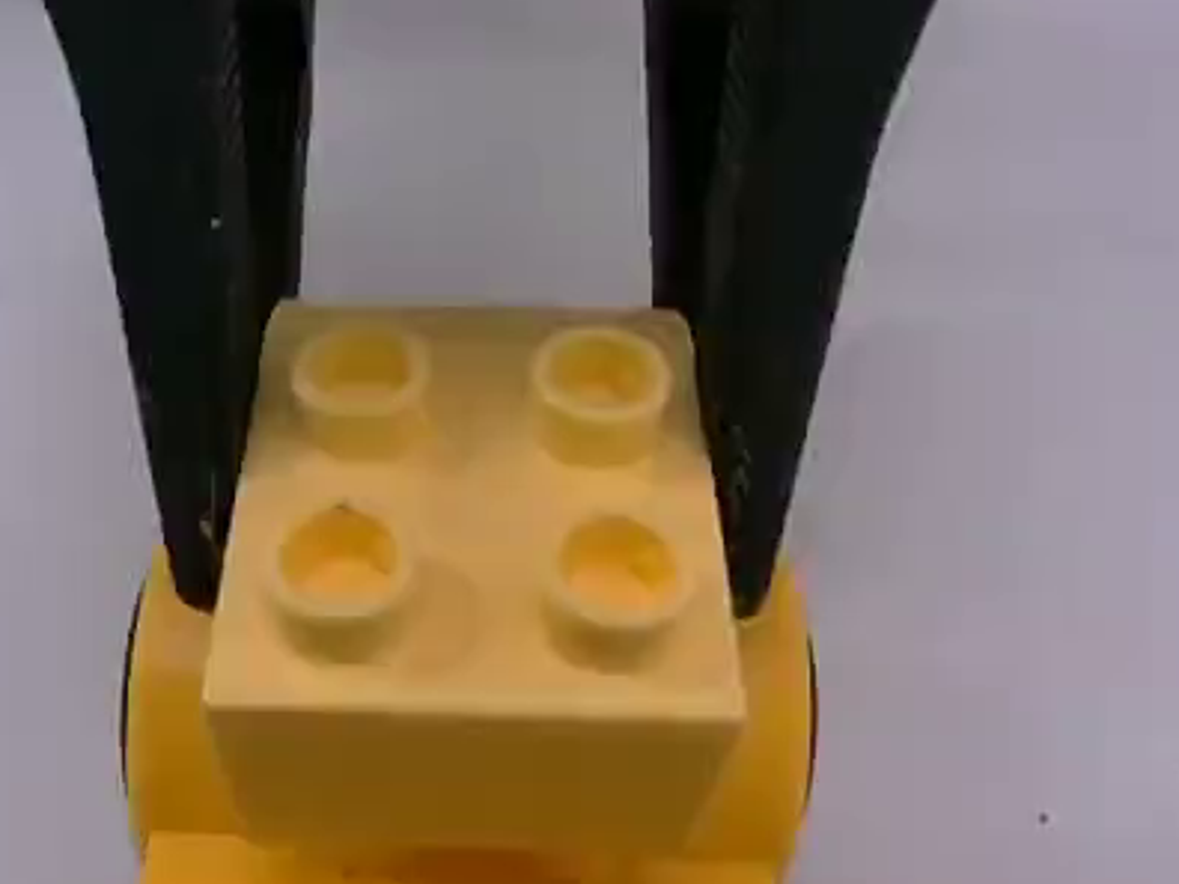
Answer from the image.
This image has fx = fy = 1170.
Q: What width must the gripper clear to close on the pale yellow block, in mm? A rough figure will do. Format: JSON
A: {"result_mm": 32}
